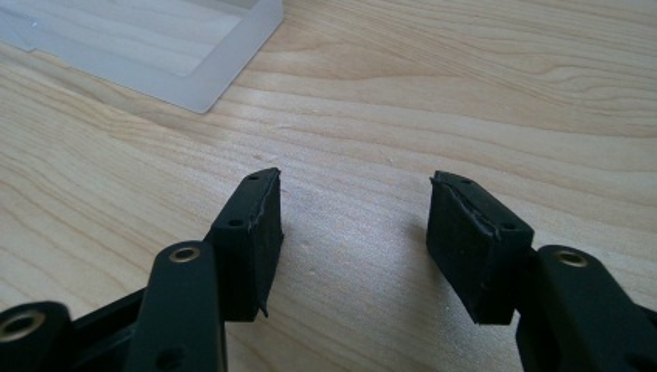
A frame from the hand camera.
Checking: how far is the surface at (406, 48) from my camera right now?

0.154 m

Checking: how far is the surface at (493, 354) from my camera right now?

0.093 m

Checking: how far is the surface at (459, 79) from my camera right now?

0.145 m

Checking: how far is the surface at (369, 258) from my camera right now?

0.106 m

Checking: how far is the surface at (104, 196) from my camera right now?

0.116 m

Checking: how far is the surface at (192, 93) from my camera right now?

0.125 m

